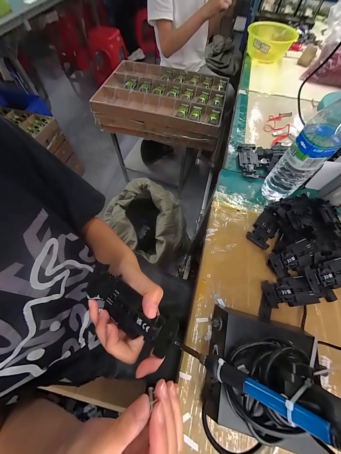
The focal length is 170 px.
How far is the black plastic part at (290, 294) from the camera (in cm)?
29.7
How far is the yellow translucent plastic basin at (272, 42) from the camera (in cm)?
68.8
